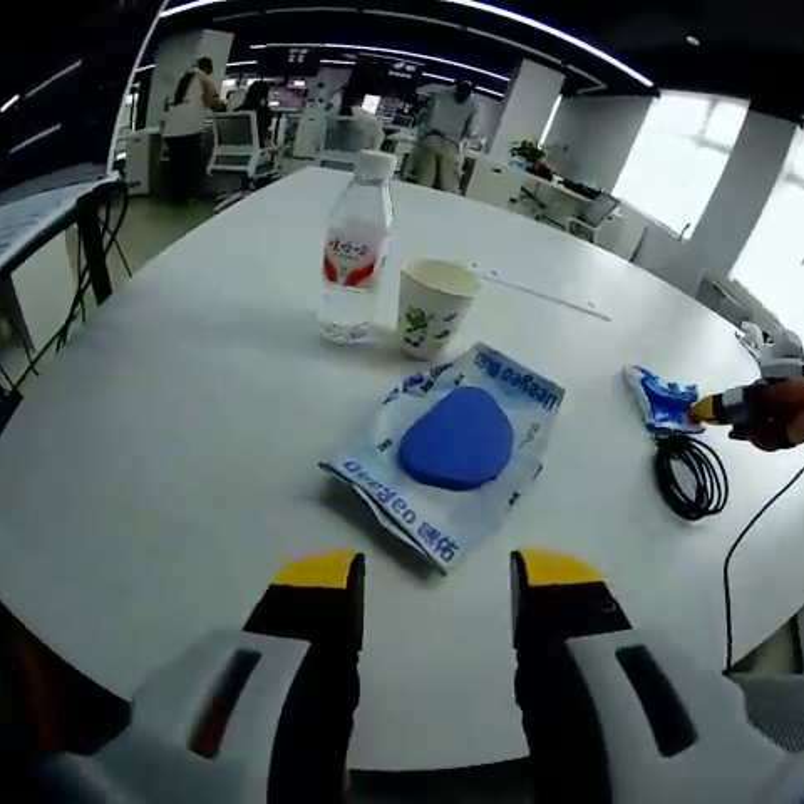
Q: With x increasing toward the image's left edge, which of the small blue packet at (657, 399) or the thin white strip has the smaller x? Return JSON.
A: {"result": "the small blue packet"}
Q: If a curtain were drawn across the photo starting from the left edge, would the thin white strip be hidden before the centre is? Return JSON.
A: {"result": "no"}
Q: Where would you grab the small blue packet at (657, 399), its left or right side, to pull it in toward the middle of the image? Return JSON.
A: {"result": "left"}
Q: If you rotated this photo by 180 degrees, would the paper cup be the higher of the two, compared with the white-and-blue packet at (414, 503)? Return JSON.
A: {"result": "no"}
